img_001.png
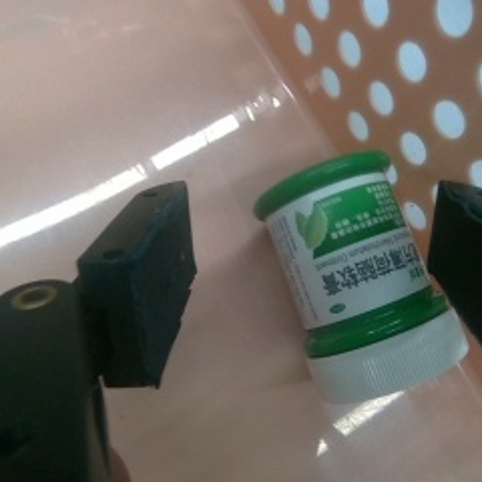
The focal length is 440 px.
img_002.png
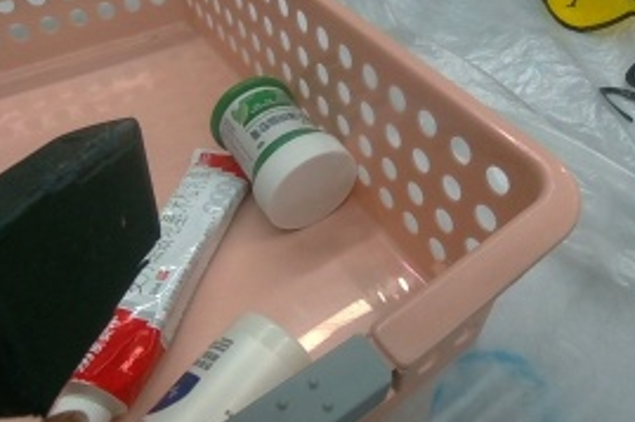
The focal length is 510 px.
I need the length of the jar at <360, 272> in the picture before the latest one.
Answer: 0.056 metres
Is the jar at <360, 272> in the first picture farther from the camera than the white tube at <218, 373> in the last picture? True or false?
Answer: false
